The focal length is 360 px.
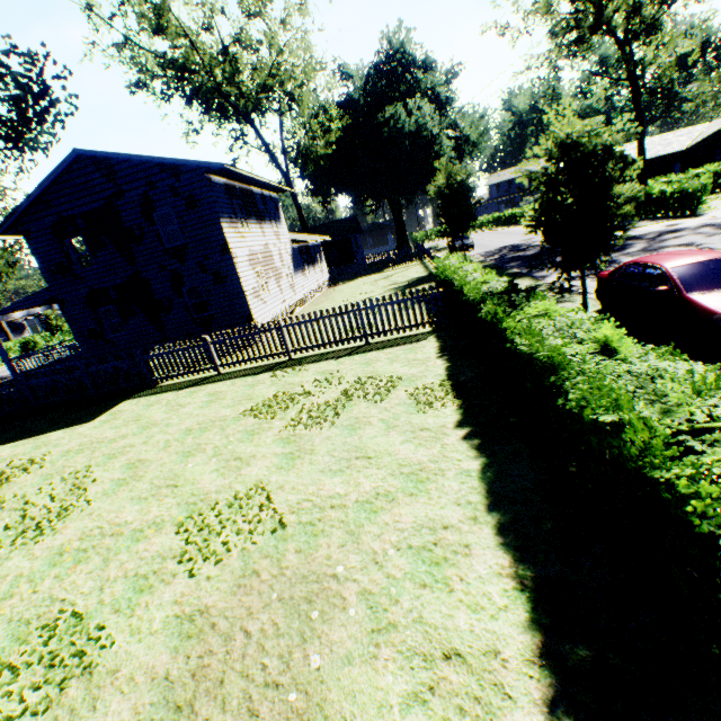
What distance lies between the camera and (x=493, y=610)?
359 cm

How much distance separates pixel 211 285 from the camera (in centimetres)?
1777

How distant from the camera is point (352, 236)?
4316 centimetres

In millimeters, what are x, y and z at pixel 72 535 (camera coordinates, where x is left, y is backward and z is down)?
(5209, -6523, 3170)

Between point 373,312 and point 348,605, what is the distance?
1043 centimetres

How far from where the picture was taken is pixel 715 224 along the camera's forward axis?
18.7 m

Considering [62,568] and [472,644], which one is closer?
[472,644]

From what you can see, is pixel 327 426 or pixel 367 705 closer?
pixel 367 705

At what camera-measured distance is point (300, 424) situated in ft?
28.1

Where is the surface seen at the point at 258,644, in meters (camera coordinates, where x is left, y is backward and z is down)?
(1.08, -3.83, 3.02)

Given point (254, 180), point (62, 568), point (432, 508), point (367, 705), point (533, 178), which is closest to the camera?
point (367, 705)

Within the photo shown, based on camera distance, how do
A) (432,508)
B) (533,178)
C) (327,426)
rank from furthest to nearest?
(533,178)
(327,426)
(432,508)

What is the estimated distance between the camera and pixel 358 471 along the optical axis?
627cm

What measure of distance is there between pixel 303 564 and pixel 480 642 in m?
2.27

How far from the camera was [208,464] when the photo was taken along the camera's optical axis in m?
7.79

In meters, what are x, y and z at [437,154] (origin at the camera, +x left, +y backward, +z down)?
(-10.18, -47.56, -27.13)

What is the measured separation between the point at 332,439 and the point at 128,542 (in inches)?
151

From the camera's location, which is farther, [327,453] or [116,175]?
[116,175]

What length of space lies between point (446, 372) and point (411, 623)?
253 inches

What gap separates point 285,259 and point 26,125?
16765 mm

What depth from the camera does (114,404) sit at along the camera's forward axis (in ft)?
46.5

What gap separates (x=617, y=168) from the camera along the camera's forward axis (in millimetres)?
8484

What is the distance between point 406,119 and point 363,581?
4853 cm
